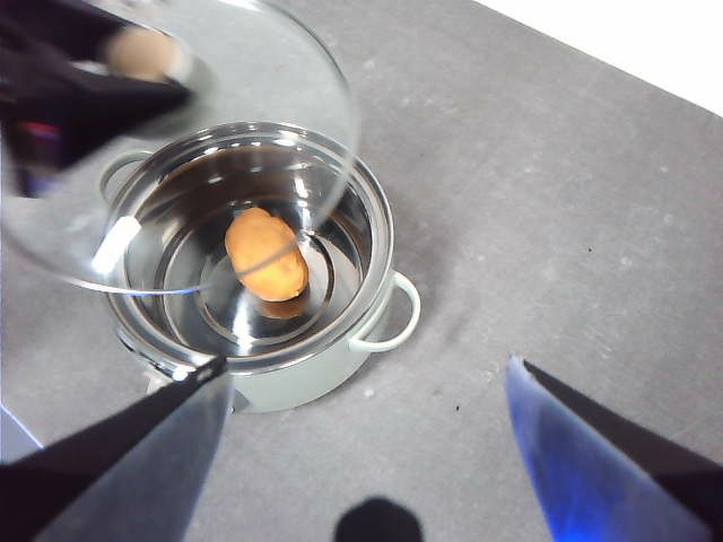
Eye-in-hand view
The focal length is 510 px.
Depth-wise, of point (90,290) and the orange-brown potato seen at (268,254), the nearer is the orange-brown potato seen at (268,254).
The z-distance from the camera to point (514,305) is 21.2in.
The z-distance from the camera to point (209,309) is 19.6in.
In this photo, of point (610,487) and point (661,306), the more distant one is point (661,306).
Point (490,407) has a depth from the camera of 19.4in.
